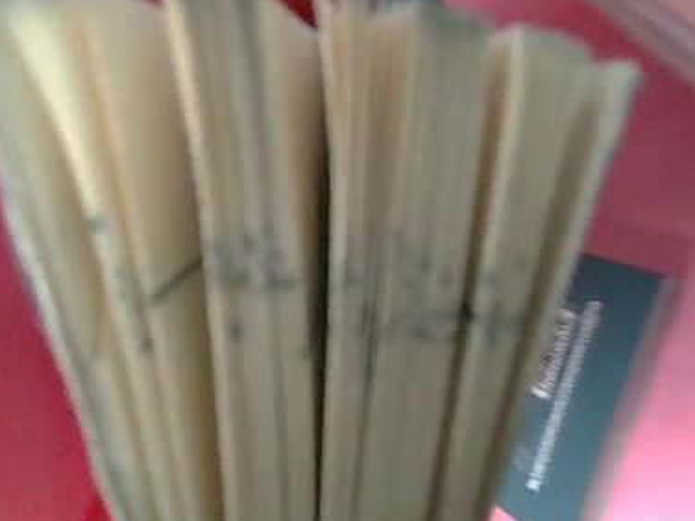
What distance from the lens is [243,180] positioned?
0.05 meters

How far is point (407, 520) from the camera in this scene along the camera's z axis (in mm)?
56

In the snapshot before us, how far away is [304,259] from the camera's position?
5.3cm

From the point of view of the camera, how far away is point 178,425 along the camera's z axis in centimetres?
5.4

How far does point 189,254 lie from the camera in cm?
5.4

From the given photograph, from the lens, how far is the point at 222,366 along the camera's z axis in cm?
5.3

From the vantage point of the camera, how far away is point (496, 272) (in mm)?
54

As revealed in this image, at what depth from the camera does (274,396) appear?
0.176 ft
